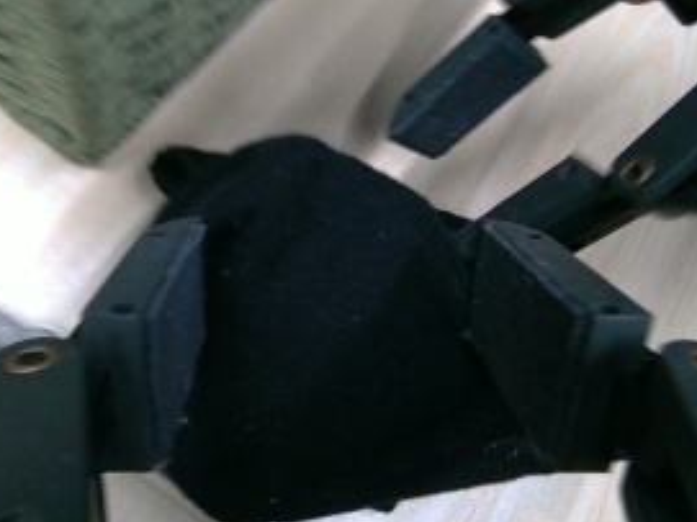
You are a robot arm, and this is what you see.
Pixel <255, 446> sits 3.8 in from the camera.
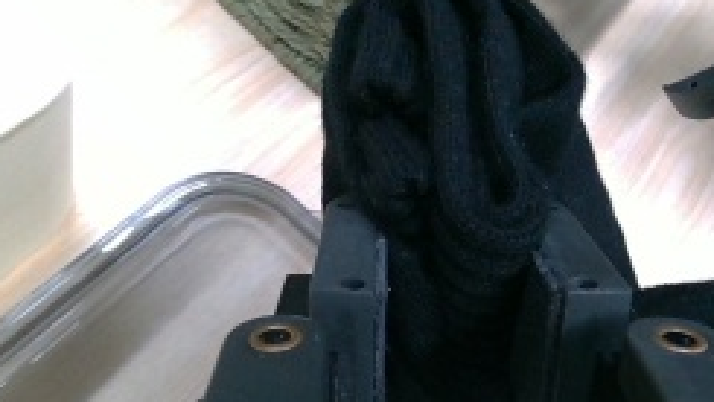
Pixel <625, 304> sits 2.8 in from the camera.
